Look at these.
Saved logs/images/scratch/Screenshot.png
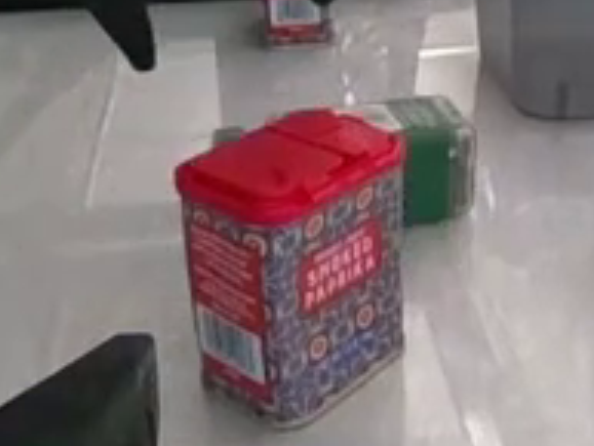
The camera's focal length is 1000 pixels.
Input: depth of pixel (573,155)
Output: 46.5 cm.
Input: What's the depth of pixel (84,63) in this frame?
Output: 61.4 cm.
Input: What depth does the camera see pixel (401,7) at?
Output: 69.3 cm.
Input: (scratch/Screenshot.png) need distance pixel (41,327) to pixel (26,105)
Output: 22.9 cm.
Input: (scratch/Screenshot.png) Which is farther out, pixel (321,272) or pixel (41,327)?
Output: Pixel (41,327).
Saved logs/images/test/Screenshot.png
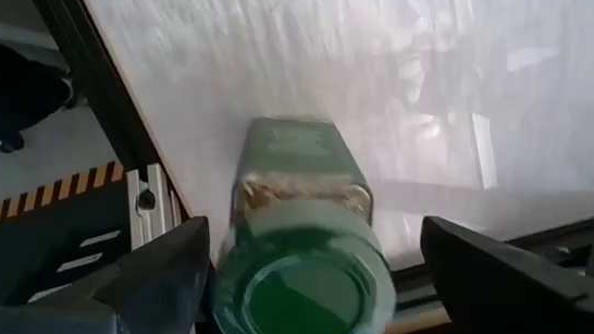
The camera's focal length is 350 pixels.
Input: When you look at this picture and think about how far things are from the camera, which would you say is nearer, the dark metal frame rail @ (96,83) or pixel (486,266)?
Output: Pixel (486,266).
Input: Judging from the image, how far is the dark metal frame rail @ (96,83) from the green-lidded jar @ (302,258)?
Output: 14.9 cm.
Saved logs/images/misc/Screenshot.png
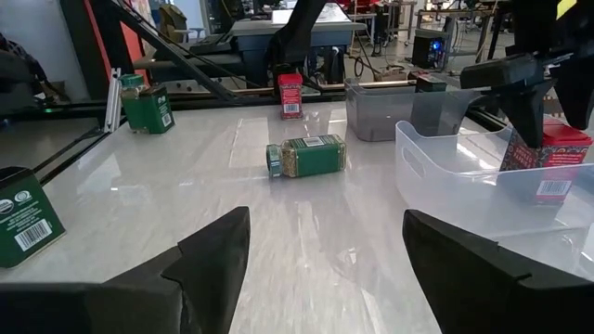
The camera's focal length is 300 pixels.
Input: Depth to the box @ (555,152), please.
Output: 30.5 cm.
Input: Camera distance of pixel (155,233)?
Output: 31.2 cm.
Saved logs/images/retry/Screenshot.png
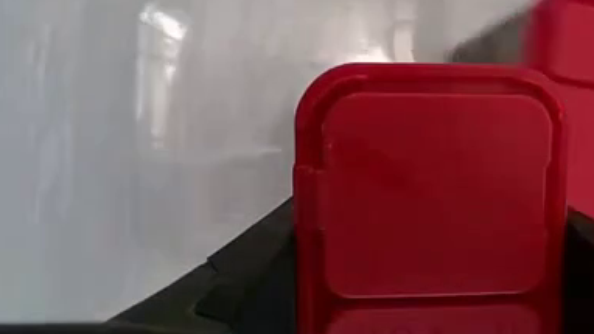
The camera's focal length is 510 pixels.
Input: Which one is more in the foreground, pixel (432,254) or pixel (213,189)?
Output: Pixel (432,254).
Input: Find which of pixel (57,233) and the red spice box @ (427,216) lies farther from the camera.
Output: Pixel (57,233).
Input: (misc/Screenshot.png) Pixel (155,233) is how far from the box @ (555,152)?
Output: 42.1 cm.
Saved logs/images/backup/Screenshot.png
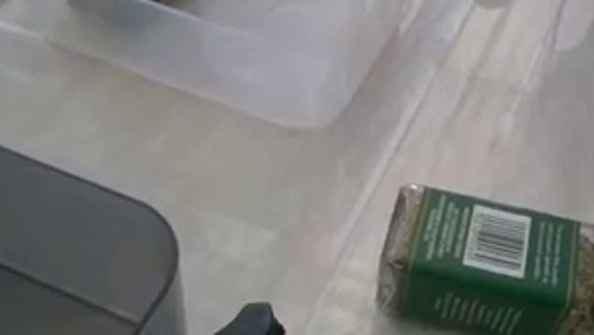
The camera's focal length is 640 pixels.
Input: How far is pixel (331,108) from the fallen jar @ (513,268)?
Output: 13.7 cm.
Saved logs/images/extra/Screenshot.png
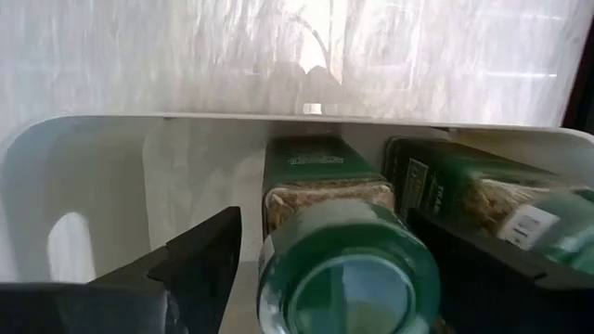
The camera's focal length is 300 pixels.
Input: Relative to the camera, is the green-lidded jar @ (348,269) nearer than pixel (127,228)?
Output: Yes.
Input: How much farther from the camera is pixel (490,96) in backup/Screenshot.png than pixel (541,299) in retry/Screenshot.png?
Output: 26.6 cm.
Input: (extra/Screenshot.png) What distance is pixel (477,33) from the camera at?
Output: 16.7 cm.
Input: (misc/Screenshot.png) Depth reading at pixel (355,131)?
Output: 51.1 cm.
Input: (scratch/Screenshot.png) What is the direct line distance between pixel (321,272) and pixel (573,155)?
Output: 21.0 cm.
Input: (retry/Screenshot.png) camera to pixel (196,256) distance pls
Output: 21.9 cm.
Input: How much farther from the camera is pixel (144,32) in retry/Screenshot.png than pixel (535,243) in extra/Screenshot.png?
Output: 14.4 cm.
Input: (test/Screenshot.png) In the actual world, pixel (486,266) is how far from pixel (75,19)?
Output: 18.9 cm.
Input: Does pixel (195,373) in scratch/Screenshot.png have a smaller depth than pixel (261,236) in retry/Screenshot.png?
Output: No.
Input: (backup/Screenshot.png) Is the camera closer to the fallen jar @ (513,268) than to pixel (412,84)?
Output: Yes.
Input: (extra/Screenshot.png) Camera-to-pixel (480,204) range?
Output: 9.3 cm.
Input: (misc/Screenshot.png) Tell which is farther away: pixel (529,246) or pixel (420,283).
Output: Pixel (529,246).
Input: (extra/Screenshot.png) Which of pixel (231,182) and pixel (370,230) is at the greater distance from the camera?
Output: Pixel (231,182).
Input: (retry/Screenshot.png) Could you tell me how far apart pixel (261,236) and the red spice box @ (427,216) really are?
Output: 2.7 cm.
